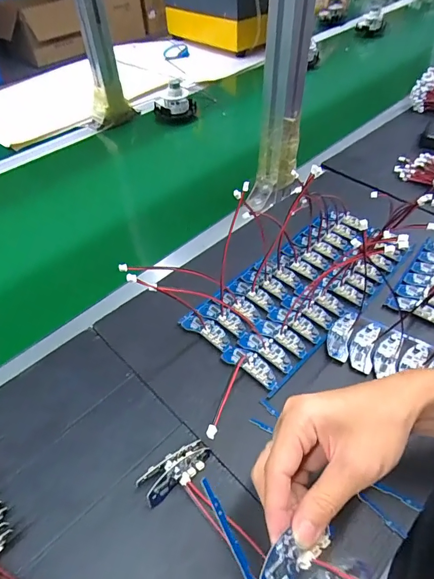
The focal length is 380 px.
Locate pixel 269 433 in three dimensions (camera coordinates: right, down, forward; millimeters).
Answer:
(50, 137, 364)

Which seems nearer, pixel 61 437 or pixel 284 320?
pixel 61 437

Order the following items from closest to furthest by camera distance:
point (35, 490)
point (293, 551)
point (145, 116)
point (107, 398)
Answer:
1. point (293, 551)
2. point (35, 490)
3. point (107, 398)
4. point (145, 116)

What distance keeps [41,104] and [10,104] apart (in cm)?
9.5

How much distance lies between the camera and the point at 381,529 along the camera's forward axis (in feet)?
1.027

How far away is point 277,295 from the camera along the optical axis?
482 millimetres

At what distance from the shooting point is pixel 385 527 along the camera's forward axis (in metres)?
0.313

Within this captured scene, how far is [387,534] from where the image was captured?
0.309m

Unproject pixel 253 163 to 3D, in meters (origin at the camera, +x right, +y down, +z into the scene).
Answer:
(0.088, -0.302, 0.922)

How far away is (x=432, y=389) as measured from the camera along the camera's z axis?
0.859 feet

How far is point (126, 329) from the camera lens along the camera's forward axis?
1.508 feet

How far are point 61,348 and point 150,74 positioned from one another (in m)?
1.025

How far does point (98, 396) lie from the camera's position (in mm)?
394

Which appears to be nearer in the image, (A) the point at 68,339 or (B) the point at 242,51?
(A) the point at 68,339

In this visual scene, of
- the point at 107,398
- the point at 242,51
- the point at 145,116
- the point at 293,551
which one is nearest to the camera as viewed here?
the point at 293,551

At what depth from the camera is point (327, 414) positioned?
250 mm

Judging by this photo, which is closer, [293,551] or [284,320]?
[293,551]

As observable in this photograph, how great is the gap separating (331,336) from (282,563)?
0.247 metres

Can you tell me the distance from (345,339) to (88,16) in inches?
27.93

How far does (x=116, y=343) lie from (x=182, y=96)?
62.1 cm

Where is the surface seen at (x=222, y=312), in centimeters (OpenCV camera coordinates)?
(0.7, 2.8, 46.0)

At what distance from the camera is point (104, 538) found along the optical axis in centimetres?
31.2

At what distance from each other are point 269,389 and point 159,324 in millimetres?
154
